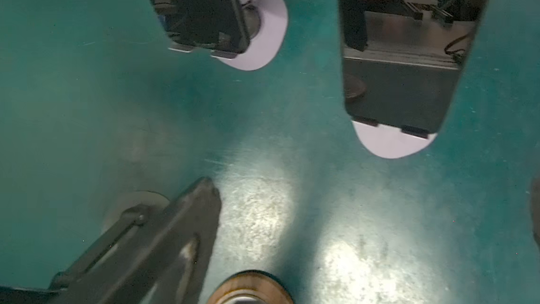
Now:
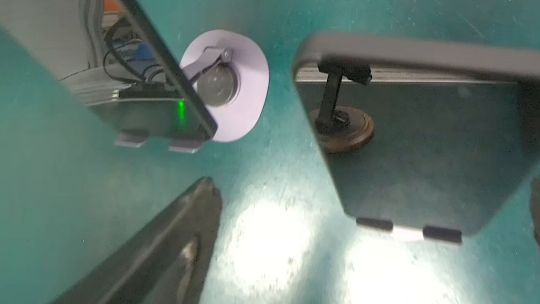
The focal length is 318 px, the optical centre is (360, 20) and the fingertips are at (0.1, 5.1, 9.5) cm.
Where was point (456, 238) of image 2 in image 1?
[424, 135]
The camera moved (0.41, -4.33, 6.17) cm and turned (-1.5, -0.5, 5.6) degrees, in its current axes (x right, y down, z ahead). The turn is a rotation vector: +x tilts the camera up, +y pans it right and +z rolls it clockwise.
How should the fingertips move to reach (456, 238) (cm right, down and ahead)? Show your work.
Same point in image 1: (424, 135)
Lens distortion: small
Corrected for the turn = (424, 135) rotated by (1.5, 0.5, -5.6) degrees = (437, 119)
Shift in y = 119 - 238 = -119 px
Pixels from centre = 119 - 20 = 99 px
Depth = (focal length × move down - pixels from centre × move ahead) / shift = (318 × (-4.33) - 99 × 6.17) / (-119) = (-1376.94 - 610.83) / (-119) = -1987.77 / (-119) = 16.7 cm
Right of the camera ≈ 5.1 cm
Down from the camera ≈ 10.7 cm
Offset = (right, down, depth) - fingertips = (5.1, 10.7, 16.7) - (0.1, 5.1, 9.5) = (5.0, 5.6, 7.2) cm
Between the fingers? no
